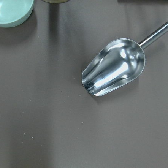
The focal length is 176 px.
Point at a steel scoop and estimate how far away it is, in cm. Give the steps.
Position in the image: (113, 66)
Edges: (121, 38), (139, 75)
Size in the image = √((139 − 121)² + (75 − 38)²) = 41 px
Physical size ≈ 9.2 cm
Distance = focal length × physical size ÷ size in the image = 176 × 9.2 ÷ 41 = 39.5 cm
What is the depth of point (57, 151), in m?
0.39
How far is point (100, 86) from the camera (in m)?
0.40
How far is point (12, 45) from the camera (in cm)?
42.6
